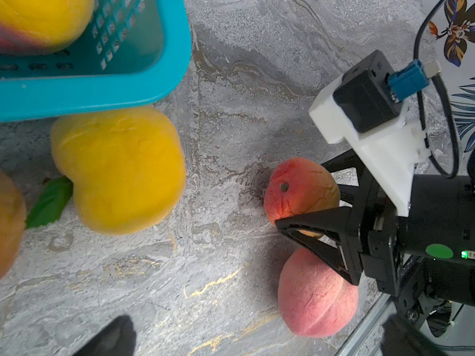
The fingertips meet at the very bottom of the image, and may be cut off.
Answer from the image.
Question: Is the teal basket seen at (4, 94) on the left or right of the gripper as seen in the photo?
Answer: left

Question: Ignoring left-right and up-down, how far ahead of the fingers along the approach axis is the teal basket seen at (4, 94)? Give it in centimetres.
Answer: 3.3

